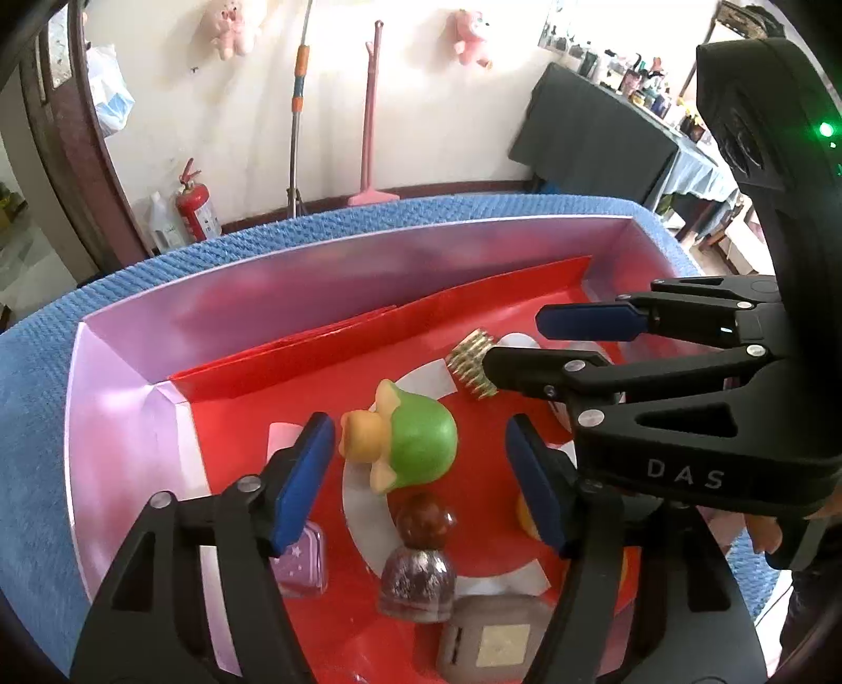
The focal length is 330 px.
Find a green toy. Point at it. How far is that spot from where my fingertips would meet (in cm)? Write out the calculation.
Where the fingertips would meet: pixel (417, 420), depth ≈ 13.1 cm
Green toy: pixel (408, 440), depth ≈ 11.6 cm
Ahead = object depth - fingertip depth = 11.6 - 13.1 = -1.5 cm
Right of the fingertips ≈ -0.3 cm
Down from the fingertips ≈ 0.4 cm
Total distance = sqrt(ahead^2 + right^2 + down^2) = sqrt((-1.5)^2 + (-0.3)^2 + 0.4^2) = 1.6 cm
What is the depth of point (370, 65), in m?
0.684
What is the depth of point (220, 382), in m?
0.130
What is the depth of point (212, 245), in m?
0.194
